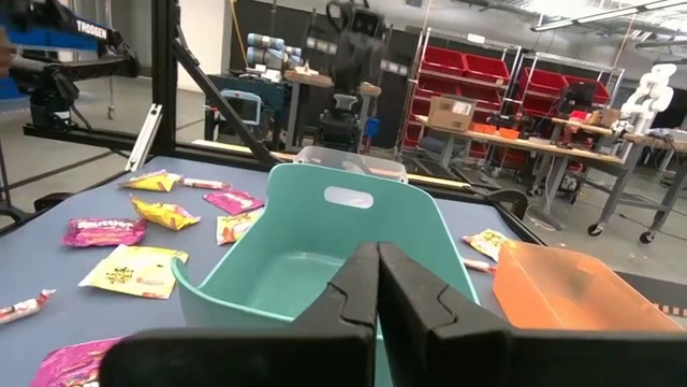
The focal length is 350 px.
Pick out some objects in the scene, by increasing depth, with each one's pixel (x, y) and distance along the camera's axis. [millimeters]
- orange plastic bin: [536, 287], 344 mm
- yellow candy packet: [140, 271], 358 mm
- pink candy packet: [82, 232], 399 mm
- teal plastic bin: [315, 217], 430 mm
- yellow candy packet: [175, 217], 442 mm
- yellow candy packet: [230, 229], 468 mm
- yellow candy packet: [160, 181], 559 mm
- pink candy packet: [233, 201], 565 mm
- yellow candy packet: [488, 242], 574 mm
- cardboard box: [455, 113], 2868 mm
- wooden workbench: [553, 149], 2978 mm
- red storage bin: [481, 68], 3914 mm
- red storage bin: [437, 59], 3920 mm
- red storage bin: [552, 84], 3967 mm
- red storage bin: [485, 98], 4006 mm
- red storage bin: [602, 96], 4017 mm

